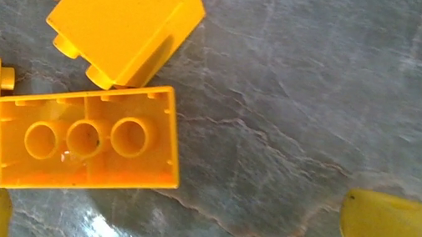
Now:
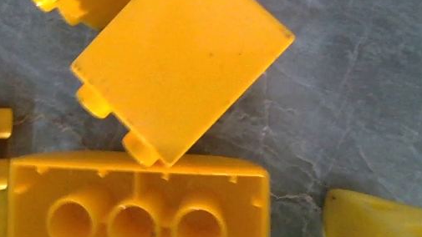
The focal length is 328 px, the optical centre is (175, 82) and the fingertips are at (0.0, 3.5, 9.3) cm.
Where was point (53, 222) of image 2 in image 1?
[29, 140]
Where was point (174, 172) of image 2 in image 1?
[110, 94]
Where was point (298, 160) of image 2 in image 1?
[231, 92]
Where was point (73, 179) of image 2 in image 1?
[43, 108]
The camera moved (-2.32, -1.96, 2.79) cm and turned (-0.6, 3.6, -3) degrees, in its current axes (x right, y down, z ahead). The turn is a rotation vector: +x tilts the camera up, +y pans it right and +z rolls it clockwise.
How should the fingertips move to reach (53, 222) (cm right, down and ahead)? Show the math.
Match in image 1: (29, 140)
Lens distortion: small
With the camera's turn undone = (29, 140) rotated by (0.6, -3.6, 3) degrees = (1, 130)
Shift in y = 130 - 222 = -92 px
Pixels from centre = 130 - 82 = 48 px
Depth = (focal length · move down - pixels from centre · move ahead) / shift = (328 · (-1.96) - 48 · 2.79) / (-92) = (-642.88 - 133.92) / (-92) = -776.8 / (-92) = 8.4 cm
Right of the camera = (x - centre x) · depth / focal length = (53 - 175) · 8.4 / 328 = -3.1 cm
Down from the camera = (y - centre y) · depth / focal length = (222 - 82) · 8.4 / 328 = 3.6 cm
Offset = (right, down, depth) - fingertips = (-3.1, 3.6, 8.4) - (0.0, 3.5, 9.3) = (-3.1, 0.1, -0.9) cm
Between the fingers? maybe
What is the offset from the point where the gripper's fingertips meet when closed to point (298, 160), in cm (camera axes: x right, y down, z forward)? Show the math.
Match in image 1: (231, 92)
Lens distortion: small
With the camera's turn undone = (231, 92) rotated by (0.6, -3.6, 3) degrees = (209, 91)
Shift in x = 209 - 298 = -89 px
Pixels from centre = 209 - 175 = 34 px
Depth = (focal length · move right - pixels from centre · move ahead) / shift = (328 · (-2.32) - 34 · 2.79) / (-89) = (-760.96 - 94.86) / (-89) = -855.82 / (-89) = 9.6 cm
Right of the camera = (x - centre x) · depth / focal length = (298 - 175) · 9.6 / 328 = 3.6 cm
Down from the camera = (y - centre y) · depth / focal length = (160 - 82) · 9.6 / 328 = 2.3 cm
Offset = (right, down, depth) - fingertips = (3.6, 2.3, 9.6) - (0.0, 3.5, 9.3) = (3.6, -1.2, 0.3) cm
Between the fingers? maybe
